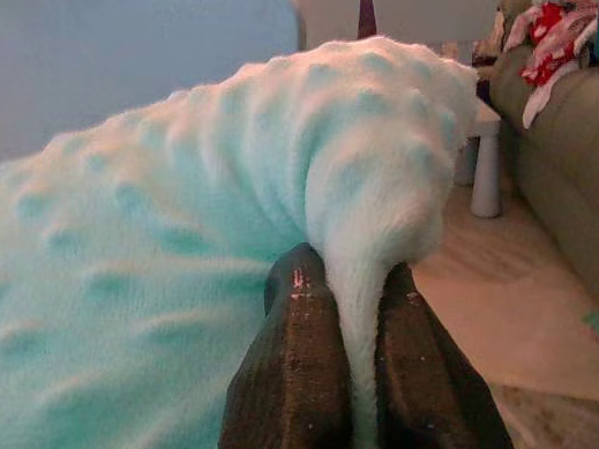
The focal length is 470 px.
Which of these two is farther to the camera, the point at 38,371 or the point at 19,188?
the point at 19,188

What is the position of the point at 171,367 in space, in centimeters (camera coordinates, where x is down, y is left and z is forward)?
(2.8, 2.5, 9.0)

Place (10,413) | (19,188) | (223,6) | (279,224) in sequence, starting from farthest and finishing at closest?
(223,6) → (19,188) → (279,224) → (10,413)

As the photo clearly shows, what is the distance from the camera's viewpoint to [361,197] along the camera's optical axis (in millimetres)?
79

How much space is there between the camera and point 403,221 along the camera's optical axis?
2.93 inches

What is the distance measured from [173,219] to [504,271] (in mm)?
1173

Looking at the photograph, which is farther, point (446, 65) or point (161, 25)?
point (161, 25)

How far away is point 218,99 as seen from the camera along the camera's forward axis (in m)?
0.129

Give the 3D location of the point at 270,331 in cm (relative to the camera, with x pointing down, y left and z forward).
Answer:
(1.6, 0.4, 6.7)

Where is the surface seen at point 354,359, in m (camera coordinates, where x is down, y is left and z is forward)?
(0.019, -0.008, 0.066)

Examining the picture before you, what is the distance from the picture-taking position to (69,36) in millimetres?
332

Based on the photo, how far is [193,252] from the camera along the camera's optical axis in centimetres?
11.1

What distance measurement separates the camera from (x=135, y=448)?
3.11 inches

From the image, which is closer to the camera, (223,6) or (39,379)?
(39,379)

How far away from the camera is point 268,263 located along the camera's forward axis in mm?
108

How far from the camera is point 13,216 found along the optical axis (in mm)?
126

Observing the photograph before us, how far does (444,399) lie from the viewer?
0.059 m

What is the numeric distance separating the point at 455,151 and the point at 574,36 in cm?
117.9

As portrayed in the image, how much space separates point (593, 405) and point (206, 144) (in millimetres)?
928

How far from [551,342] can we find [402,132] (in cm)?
99.5

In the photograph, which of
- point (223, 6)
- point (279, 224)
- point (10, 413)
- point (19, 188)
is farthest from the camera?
point (223, 6)

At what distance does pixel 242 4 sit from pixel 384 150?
26.3cm

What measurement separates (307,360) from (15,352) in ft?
0.224
